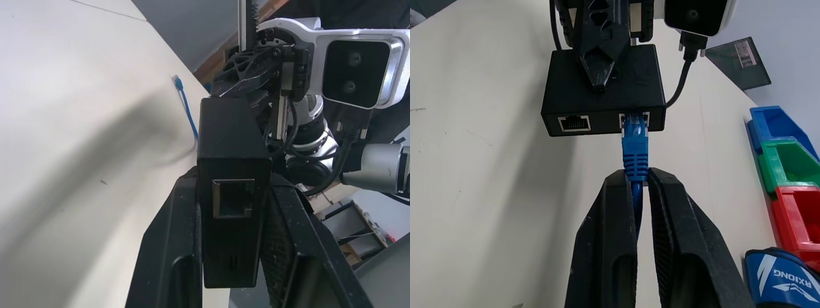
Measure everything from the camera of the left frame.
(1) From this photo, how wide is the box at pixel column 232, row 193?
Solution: 1.9 cm
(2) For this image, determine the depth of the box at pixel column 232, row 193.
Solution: 7.1 cm
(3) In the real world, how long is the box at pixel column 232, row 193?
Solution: 7.0 cm
